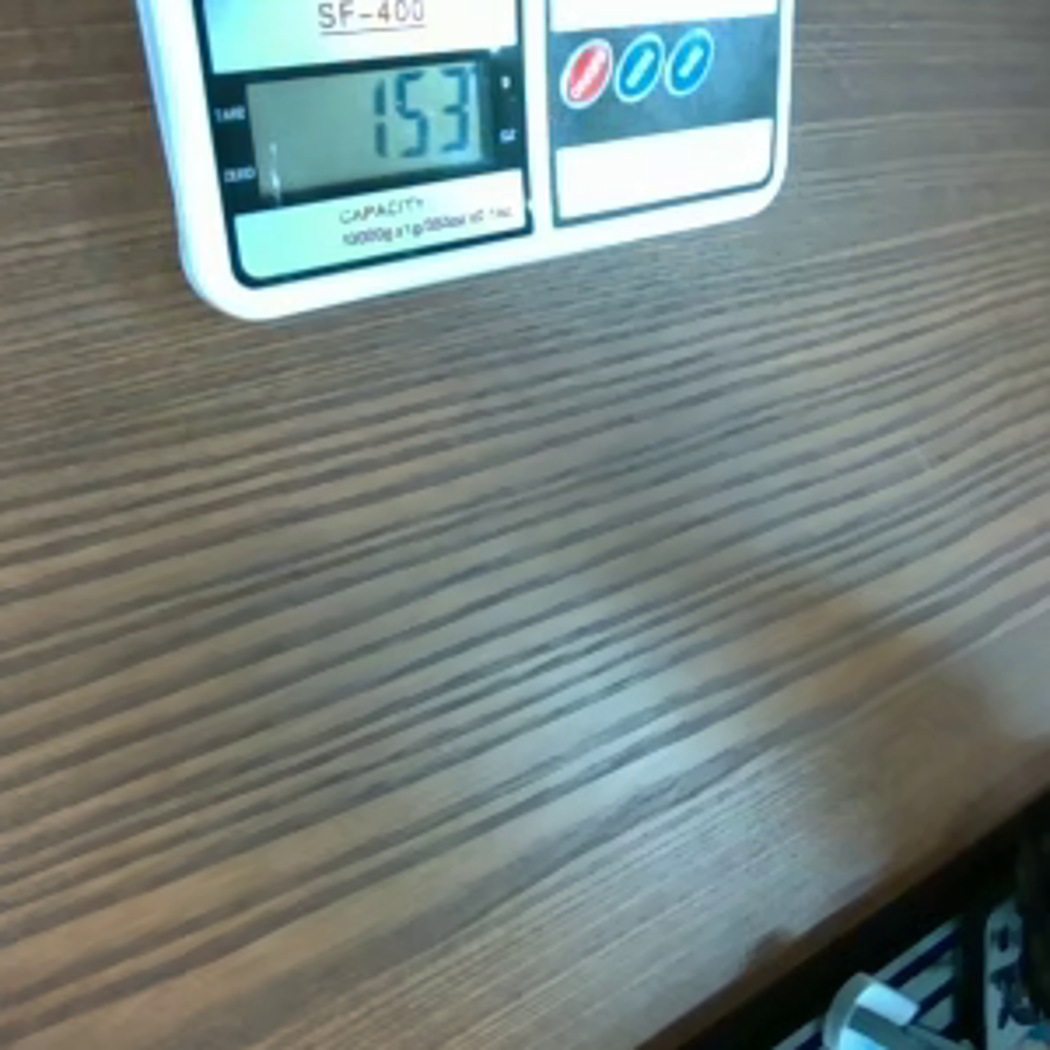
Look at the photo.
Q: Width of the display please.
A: About 2.0 centimetres
